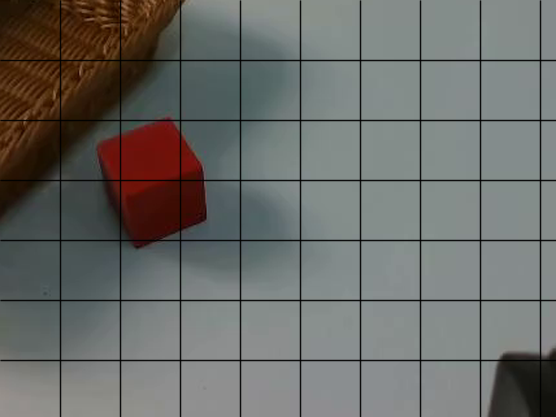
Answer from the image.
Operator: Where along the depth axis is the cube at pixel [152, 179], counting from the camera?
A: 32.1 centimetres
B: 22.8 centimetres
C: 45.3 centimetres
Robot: C
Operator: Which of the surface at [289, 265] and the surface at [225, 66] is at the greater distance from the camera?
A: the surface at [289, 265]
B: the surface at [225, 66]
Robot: B
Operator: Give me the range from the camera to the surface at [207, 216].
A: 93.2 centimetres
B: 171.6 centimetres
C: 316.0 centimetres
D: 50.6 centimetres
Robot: D
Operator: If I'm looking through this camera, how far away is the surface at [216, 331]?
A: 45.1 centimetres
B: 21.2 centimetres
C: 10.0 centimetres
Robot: A
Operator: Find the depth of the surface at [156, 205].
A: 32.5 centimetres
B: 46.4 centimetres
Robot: B
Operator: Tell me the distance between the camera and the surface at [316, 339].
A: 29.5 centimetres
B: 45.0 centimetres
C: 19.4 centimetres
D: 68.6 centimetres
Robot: B
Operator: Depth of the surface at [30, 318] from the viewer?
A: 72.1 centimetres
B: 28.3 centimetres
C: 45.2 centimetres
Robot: C
